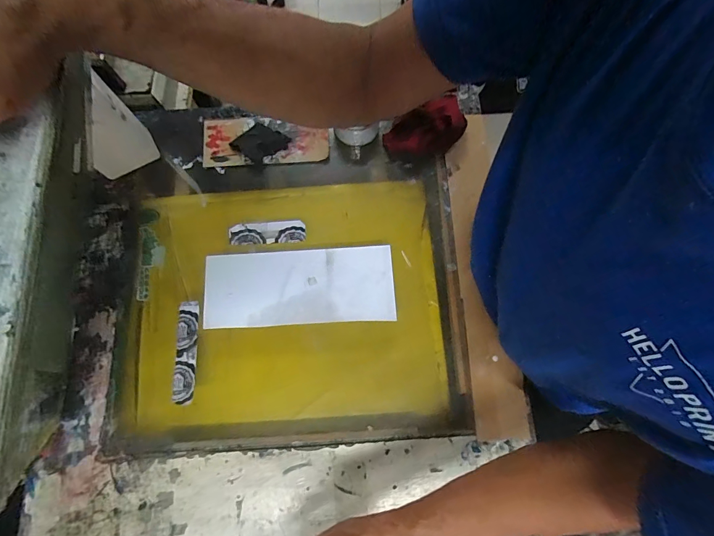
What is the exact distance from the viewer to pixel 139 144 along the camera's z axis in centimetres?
57.2

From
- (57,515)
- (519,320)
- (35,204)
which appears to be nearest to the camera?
(35,204)

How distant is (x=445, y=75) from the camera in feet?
1.044

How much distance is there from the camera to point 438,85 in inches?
12.78

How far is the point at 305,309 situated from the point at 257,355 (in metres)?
0.118

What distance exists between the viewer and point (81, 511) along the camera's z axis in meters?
0.482

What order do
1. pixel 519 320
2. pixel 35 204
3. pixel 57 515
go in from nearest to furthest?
pixel 35 204 < pixel 519 320 < pixel 57 515

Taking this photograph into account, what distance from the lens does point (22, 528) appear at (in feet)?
1.563

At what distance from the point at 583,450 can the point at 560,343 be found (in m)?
0.140

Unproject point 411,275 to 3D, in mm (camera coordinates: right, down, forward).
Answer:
(95, 14, 621)

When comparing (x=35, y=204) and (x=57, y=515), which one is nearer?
(x=35, y=204)

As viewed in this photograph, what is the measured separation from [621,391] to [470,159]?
1.496 ft

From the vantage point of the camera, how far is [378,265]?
0.572m

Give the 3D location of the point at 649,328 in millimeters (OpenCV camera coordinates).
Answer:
(168, 35, 205)

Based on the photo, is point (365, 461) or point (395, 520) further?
point (365, 461)

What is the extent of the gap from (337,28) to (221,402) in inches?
20.51

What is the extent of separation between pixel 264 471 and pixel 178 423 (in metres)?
0.159

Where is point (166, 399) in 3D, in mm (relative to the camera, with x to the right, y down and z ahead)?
(-298, 207, 560)

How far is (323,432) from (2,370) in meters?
0.422

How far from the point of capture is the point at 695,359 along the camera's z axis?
18.9 centimetres

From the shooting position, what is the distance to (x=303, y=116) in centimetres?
31.0

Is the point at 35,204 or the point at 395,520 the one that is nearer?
the point at 35,204

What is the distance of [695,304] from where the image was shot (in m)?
0.180
